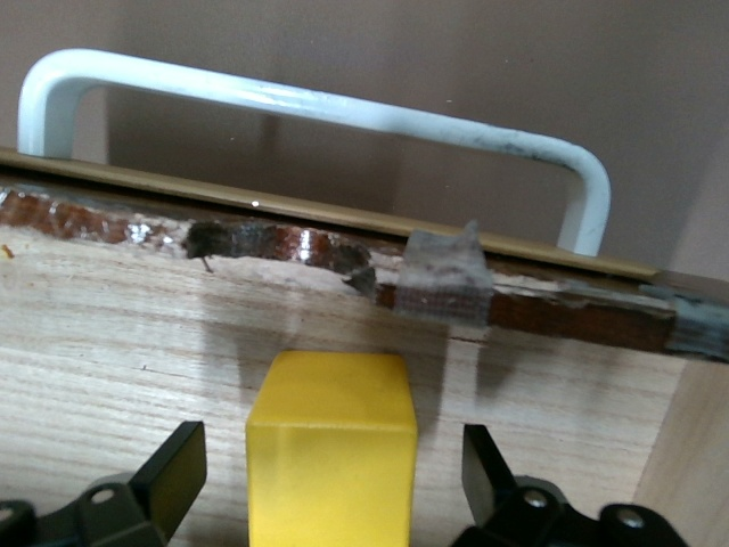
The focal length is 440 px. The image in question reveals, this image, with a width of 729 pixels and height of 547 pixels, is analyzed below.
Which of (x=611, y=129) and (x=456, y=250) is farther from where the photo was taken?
(x=611, y=129)

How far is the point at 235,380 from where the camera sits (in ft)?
0.57

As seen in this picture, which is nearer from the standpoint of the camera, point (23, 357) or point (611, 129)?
point (23, 357)

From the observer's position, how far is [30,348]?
0.17 m

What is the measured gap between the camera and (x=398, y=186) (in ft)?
0.89

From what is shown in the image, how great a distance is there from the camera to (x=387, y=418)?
0.440 feet

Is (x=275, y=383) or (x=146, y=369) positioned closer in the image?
(x=275, y=383)

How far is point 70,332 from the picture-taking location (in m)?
0.17

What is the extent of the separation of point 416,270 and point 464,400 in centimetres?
10.1

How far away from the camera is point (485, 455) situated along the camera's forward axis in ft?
0.41

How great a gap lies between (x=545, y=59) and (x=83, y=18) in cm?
26.2

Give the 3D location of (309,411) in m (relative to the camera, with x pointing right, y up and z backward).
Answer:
(-0.018, -0.042, -0.135)

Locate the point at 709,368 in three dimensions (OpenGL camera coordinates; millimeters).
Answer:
(128, -35, -163)

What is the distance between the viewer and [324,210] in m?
0.12

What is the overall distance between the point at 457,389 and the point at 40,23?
11.78 inches

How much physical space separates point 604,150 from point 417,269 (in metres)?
0.23

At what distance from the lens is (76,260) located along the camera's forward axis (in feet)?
0.53
